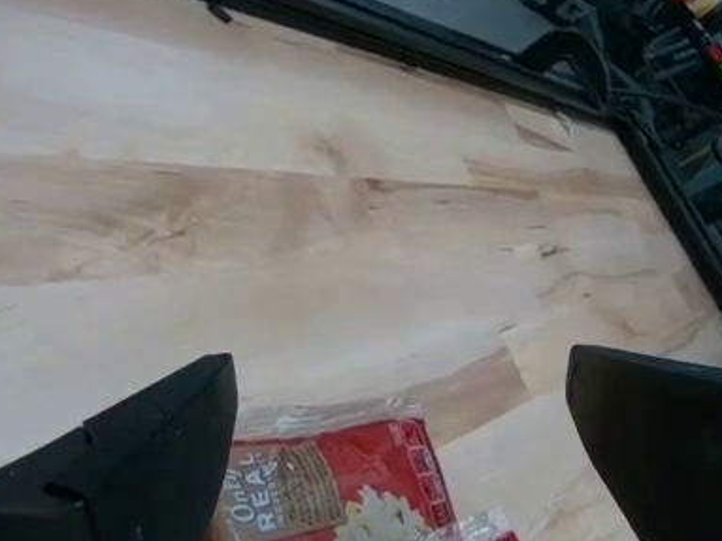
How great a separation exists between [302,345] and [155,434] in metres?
0.147

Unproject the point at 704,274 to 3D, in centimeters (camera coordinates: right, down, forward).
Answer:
(37.8, 0.4, 67.9)

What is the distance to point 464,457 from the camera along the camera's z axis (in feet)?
0.848

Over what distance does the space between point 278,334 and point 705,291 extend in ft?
1.969

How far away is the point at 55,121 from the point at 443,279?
0.192 meters

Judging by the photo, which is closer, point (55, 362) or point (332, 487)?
point (55, 362)

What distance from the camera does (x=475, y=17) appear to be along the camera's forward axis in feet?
8.261

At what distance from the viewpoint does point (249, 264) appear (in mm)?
225

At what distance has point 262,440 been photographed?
0.189m

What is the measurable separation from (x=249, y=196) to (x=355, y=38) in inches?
6.46

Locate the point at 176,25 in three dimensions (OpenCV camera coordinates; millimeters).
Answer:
(-80, -106, 261)

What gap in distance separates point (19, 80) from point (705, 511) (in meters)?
0.213

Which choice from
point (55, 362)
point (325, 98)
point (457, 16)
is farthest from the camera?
point (457, 16)

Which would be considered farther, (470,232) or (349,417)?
(470,232)

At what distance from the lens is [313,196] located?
0.272 metres

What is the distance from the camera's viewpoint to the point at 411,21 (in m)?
0.398

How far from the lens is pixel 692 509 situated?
0.075 metres

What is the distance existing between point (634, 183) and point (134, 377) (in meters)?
0.620

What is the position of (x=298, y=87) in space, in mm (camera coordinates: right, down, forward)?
(-31, -91, 304)

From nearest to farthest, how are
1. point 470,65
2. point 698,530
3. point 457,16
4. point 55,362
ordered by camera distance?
point 698,530, point 55,362, point 470,65, point 457,16

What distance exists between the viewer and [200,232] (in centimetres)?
21.6

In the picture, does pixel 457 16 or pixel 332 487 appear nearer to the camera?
pixel 332 487

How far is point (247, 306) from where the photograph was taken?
0.706 ft
